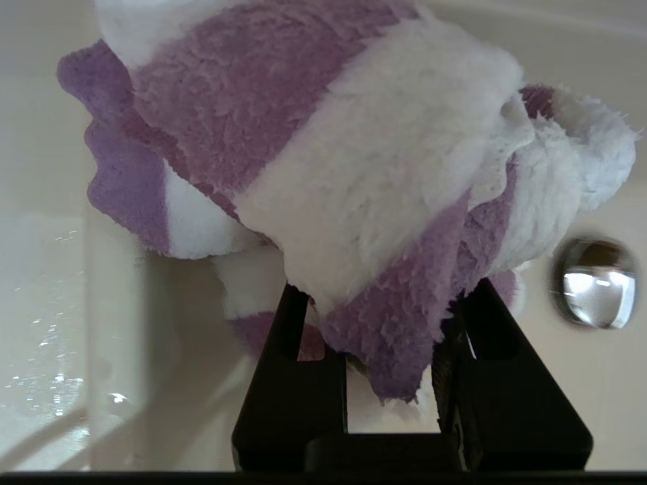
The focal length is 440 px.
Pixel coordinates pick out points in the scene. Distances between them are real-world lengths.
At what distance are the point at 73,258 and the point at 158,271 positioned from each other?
34 millimetres

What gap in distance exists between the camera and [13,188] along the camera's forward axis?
0.184 metres

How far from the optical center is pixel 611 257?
0.309 metres

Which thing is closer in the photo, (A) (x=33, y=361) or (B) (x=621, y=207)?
(A) (x=33, y=361)

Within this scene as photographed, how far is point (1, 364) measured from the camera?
0.581 feet

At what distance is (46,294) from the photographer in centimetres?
18.3

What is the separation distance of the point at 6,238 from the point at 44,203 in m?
0.020

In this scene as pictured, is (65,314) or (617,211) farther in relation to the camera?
(617,211)

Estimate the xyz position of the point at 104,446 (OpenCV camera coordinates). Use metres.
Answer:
(-0.092, 0.086, 0.186)

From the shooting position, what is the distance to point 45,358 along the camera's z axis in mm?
181

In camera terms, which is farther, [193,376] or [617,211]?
[617,211]

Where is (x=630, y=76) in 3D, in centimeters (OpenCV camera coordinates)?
(17.0, -9.2, 23.7)

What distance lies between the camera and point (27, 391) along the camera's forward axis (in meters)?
0.178

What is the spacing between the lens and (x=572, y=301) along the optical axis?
1.009ft

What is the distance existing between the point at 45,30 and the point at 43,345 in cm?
13.3

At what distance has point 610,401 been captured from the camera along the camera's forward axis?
0.313m

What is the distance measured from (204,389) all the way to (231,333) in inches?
1.09

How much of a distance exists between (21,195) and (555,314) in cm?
32.3

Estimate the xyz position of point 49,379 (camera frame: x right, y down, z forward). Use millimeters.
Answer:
(-111, 56, 181)

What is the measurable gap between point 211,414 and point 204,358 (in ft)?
0.085

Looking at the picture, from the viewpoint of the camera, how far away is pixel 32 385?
179 millimetres
